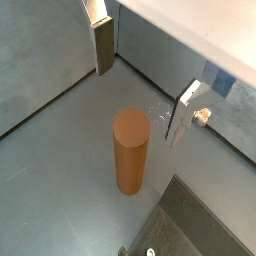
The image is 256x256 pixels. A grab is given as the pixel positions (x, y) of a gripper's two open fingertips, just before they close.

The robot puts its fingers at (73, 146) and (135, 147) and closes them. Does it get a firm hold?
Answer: No

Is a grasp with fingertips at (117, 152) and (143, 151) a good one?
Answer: No

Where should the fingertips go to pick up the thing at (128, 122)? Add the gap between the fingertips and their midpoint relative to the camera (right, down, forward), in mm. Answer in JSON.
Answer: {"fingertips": [[106, 145], [155, 149]], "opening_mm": 60, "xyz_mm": [7, 17, 189]}

